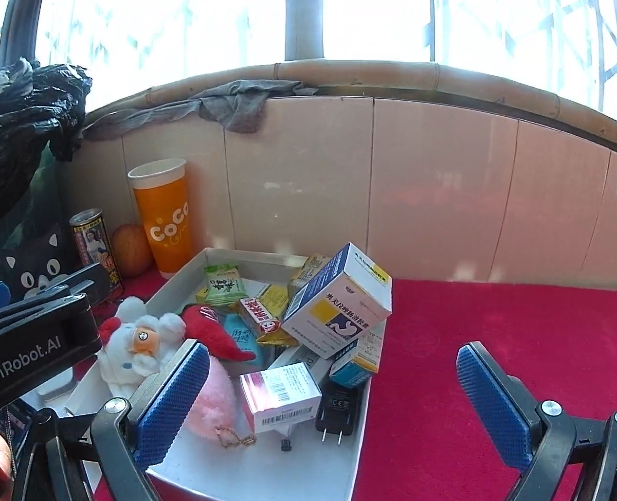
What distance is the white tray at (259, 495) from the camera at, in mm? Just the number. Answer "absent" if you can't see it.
168
